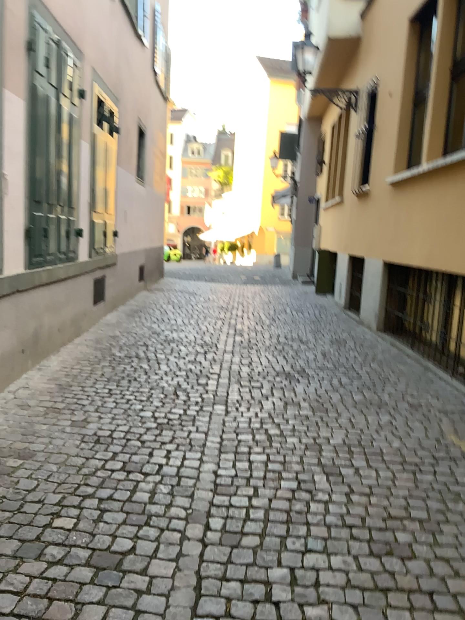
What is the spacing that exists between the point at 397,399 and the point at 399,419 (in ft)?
1.60

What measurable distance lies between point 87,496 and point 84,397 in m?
1.44

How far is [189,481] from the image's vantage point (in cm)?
274

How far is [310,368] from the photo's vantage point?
4.91m

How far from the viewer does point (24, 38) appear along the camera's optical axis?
3773 millimetres

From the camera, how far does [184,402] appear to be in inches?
156

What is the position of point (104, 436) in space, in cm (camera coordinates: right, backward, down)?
(-79, -322, 82)

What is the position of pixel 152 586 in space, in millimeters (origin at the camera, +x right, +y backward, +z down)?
(-291, -1910, 1041)

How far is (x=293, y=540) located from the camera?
88.7 inches

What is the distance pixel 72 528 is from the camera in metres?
2.24

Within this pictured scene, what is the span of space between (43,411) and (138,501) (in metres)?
1.33

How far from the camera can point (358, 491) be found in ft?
8.84

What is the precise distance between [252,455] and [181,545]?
0.99 metres

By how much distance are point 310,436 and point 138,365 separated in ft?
6.20

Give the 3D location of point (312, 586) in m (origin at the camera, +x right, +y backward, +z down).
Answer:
(0.30, -1.93, 1.05)

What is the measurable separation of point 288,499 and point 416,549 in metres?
0.64

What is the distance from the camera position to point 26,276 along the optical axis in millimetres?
4031

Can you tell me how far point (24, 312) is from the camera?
406cm
